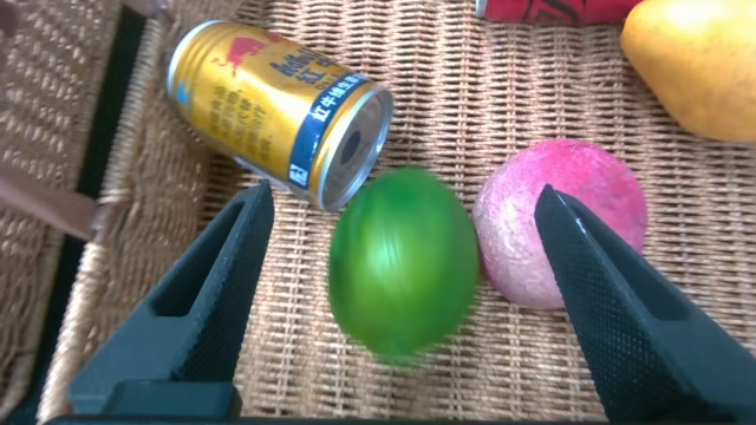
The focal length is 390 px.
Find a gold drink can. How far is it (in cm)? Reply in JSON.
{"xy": [281, 115], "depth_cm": 16.1}
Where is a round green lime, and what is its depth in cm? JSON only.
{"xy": [403, 278], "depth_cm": 13.6}
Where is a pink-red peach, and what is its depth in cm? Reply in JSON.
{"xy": [515, 234], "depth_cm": 14.4}
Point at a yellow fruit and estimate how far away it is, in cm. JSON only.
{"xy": [697, 65], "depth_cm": 16.9}
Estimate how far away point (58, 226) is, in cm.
14.5
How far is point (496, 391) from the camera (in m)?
0.187
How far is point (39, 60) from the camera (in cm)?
21.5
